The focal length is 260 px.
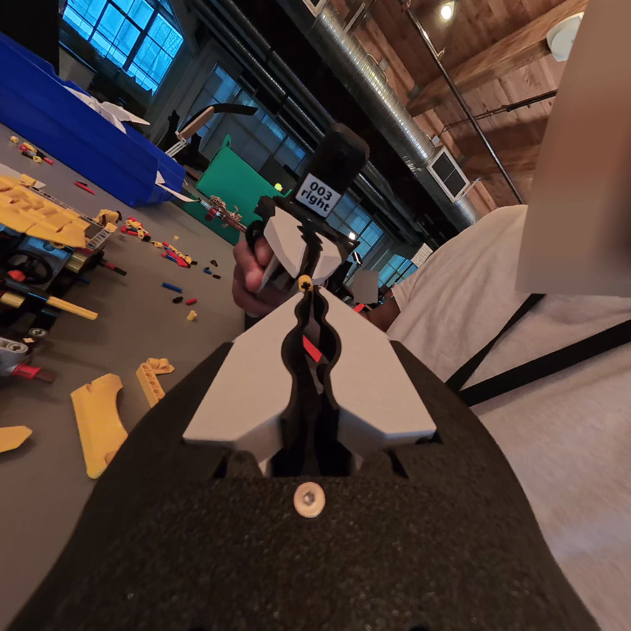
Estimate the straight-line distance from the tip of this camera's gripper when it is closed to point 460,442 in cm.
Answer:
10.6

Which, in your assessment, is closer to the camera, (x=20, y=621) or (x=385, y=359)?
(x=20, y=621)

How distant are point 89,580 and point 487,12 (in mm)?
4018

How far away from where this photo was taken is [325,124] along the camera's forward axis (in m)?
4.82

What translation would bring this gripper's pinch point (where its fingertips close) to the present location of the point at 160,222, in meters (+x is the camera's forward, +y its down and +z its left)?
(0.374, -0.171, 0.309)

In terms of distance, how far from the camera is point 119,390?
17.9cm

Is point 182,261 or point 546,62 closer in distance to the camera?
point 182,261

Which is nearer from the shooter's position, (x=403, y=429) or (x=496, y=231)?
(x=403, y=429)

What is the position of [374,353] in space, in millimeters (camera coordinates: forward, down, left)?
(90, 13, -20)

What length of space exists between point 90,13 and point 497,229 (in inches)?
295.66

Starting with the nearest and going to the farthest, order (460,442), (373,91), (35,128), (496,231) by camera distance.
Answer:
(460,442) → (496,231) → (35,128) → (373,91)

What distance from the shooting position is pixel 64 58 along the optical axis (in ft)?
11.18

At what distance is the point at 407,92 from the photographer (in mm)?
3700

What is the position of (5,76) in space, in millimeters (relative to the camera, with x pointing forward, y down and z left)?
(379, -342, 443)

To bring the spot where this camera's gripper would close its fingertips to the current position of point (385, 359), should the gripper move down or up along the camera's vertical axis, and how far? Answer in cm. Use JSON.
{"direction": "down", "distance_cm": 2.9}

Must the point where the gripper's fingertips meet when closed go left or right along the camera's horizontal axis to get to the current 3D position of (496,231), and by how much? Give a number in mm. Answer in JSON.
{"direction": "right", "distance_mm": 223}

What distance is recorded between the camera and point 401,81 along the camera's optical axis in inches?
142.92

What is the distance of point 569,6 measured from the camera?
192.4 centimetres

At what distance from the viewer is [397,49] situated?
339.7 cm

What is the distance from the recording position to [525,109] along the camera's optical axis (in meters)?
2.93

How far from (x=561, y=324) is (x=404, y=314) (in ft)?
0.54

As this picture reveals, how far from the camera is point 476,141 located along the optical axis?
12.343 ft

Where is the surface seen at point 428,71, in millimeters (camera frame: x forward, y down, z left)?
(3375, -3111, -1435)

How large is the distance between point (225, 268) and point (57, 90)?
0.35m

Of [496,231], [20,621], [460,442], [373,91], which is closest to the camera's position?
[20,621]

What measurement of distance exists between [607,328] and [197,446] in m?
0.30
